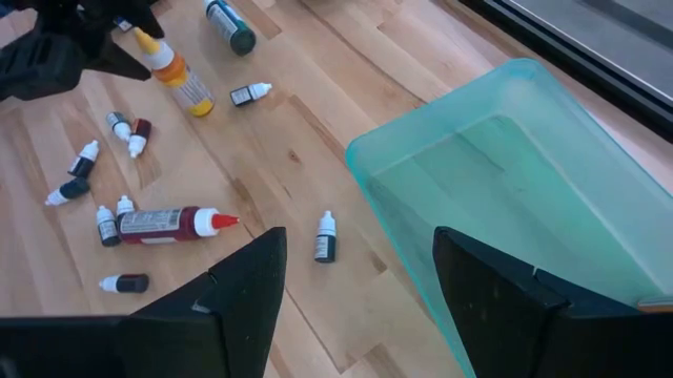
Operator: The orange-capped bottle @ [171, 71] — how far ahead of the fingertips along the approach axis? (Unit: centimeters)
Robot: approximately 27.6 centimeters
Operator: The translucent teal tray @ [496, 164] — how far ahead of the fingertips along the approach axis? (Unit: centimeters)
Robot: approximately 22.5 centimeters
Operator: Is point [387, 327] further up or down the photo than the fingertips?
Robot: down
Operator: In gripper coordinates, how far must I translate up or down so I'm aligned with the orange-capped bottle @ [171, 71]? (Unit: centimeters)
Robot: 4.5 centimeters up
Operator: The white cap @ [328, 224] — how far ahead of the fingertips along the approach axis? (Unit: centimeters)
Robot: approximately 19.5 centimeters
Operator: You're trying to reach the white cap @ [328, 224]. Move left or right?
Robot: left
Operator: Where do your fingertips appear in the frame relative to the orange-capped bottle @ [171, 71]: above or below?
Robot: below
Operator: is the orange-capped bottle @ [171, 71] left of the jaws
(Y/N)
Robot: Y
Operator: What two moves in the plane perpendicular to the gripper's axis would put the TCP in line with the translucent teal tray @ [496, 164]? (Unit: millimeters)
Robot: 147 millimeters right / 39 millimeters down
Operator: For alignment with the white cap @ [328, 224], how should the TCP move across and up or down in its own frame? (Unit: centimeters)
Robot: 1.8 centimeters left / 9.0 centimeters down
